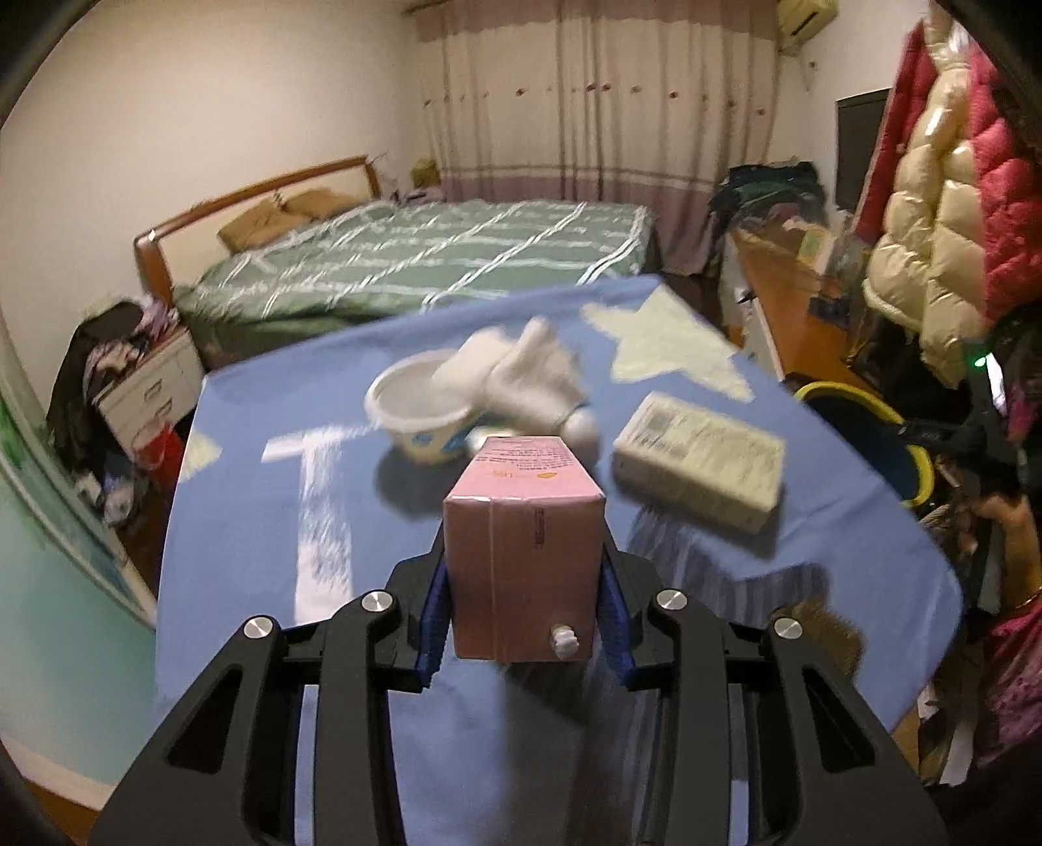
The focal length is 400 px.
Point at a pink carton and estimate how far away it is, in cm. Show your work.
Pixel: (523, 552)
Edge pixels: (445, 553), (603, 546)
Size in pixels = sqrt((603 - 445)**2 + (553 - 546)**2) = 158 px
Actual size ~ 3.8 cm
Distance = focal length * actual size / size in pixels = 400 * 3.8 / 158 = 9.6 cm
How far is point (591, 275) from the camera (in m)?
1.031
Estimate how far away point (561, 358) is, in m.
0.285
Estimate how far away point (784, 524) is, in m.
0.233
